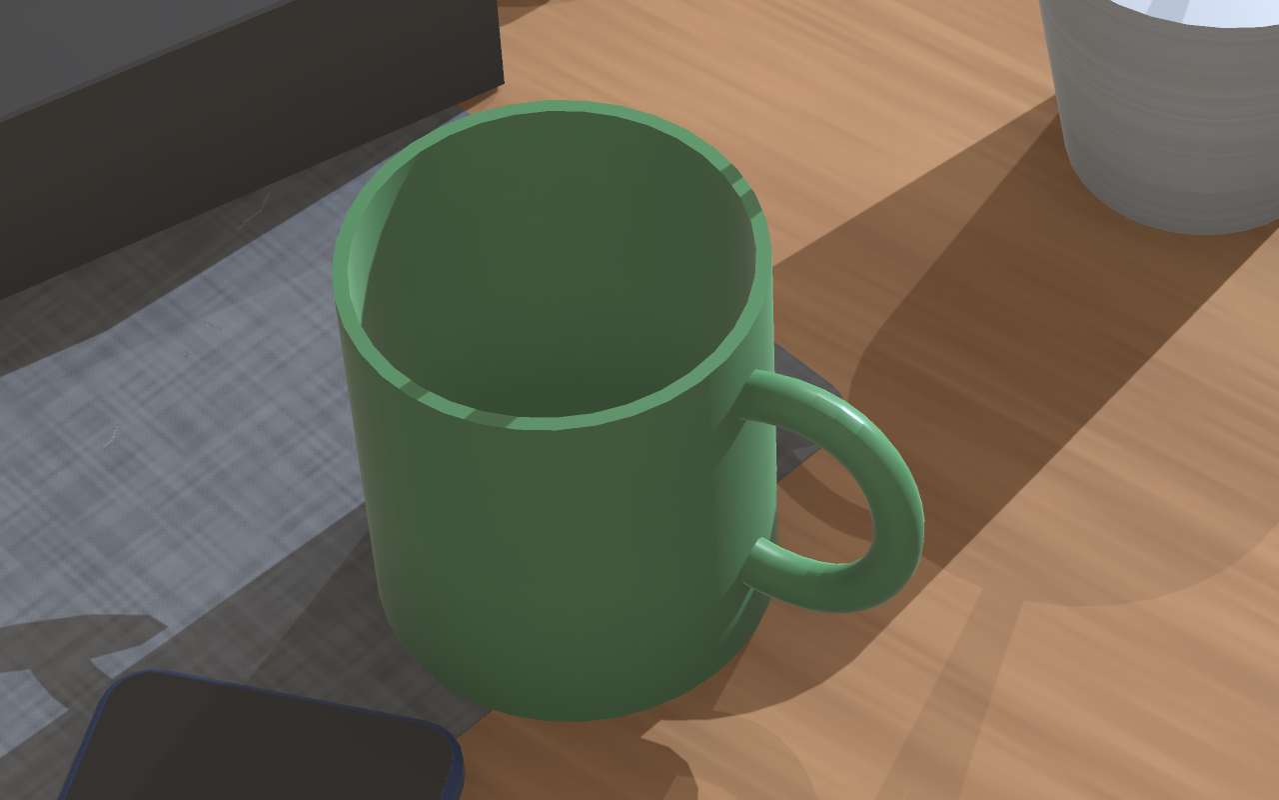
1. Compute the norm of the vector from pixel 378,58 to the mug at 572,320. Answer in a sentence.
In the real scene, pixel 378,58 and the mug at 572,320 are separated by 9.4cm, point to point.
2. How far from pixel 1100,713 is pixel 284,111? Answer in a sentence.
The Euclidean distance from pixel 284,111 to pixel 1100,713 measures 23.0cm.
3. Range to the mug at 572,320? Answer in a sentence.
The z-distance from the camera to the mug at 572,320 is 83.2cm.
